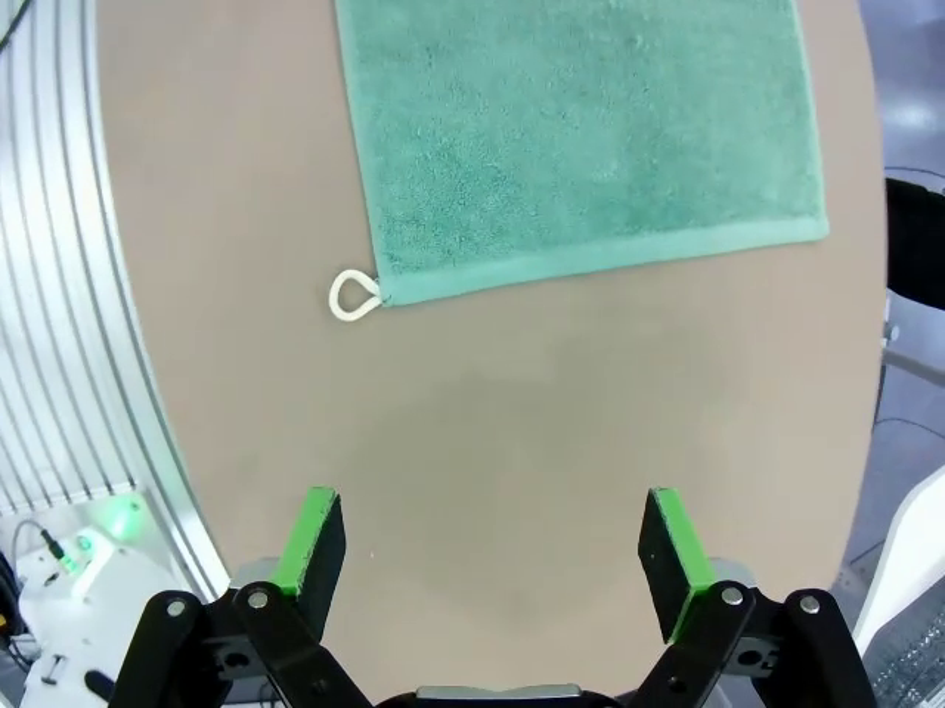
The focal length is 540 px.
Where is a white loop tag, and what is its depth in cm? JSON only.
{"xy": [349, 316], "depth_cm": 30.4}
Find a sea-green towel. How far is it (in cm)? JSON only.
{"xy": [542, 139], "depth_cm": 29.7}
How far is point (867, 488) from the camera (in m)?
1.83
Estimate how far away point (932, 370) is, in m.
1.35
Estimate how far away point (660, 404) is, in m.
0.37
